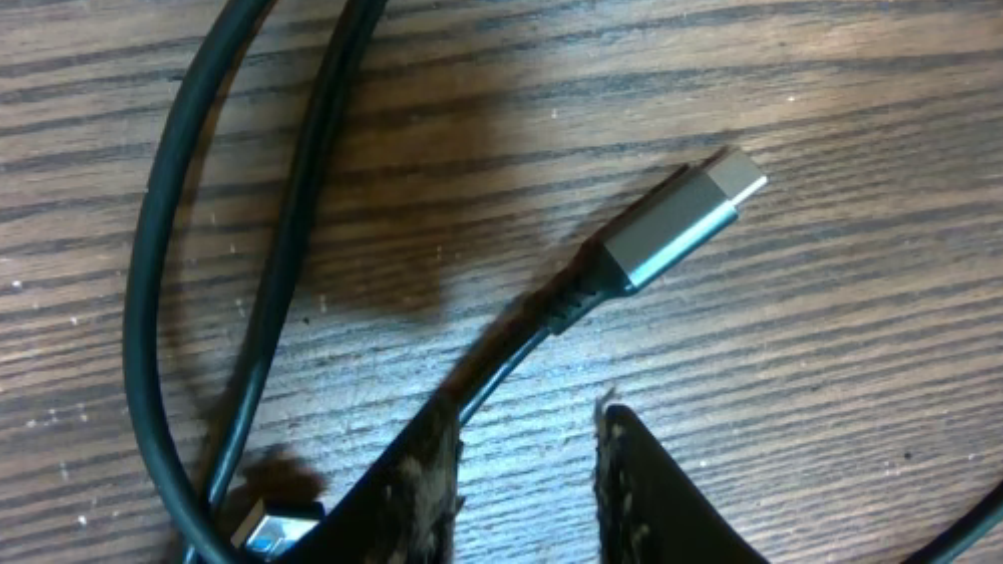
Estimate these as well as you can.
The small silver connector at 677,219 less wide than 1 inch? True or false?
True.

